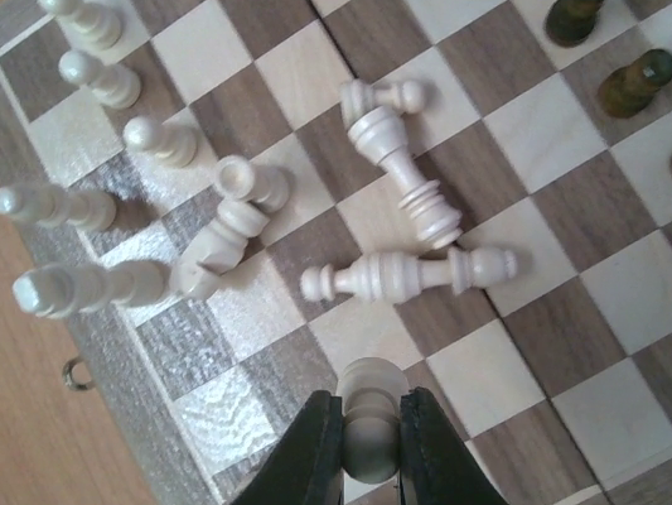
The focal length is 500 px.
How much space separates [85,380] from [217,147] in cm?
11.3

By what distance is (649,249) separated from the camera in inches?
6.04

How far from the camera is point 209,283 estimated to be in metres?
0.165

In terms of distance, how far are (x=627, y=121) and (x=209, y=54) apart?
0.148 meters

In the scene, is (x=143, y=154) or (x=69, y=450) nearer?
(x=143, y=154)

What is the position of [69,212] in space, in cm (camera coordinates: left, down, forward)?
(8.9, -1.3, 17.0)

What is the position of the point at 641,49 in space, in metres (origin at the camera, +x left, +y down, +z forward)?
(-0.101, -0.067, 0.155)

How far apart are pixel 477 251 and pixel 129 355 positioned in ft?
0.437

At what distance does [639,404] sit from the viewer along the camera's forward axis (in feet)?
0.504

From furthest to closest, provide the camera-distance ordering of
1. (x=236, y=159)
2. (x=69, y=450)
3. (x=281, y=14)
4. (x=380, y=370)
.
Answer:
(x=69, y=450) → (x=281, y=14) → (x=236, y=159) → (x=380, y=370)

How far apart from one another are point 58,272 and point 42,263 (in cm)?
6.6

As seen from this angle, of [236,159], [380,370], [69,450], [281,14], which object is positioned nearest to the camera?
[380,370]

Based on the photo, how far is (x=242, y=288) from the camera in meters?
0.181

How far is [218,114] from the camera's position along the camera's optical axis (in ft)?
0.600

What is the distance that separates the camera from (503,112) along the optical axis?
163 millimetres

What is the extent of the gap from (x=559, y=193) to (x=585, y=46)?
0.165 ft

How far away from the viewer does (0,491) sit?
0.751ft

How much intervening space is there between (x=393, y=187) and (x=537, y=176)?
4.8cm

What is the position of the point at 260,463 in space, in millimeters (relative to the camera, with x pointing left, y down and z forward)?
(27, 76, 180)

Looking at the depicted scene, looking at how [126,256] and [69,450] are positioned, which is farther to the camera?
[69,450]

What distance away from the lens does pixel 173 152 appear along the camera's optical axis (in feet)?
0.577

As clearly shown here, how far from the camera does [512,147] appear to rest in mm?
162

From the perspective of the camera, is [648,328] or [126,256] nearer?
[648,328]
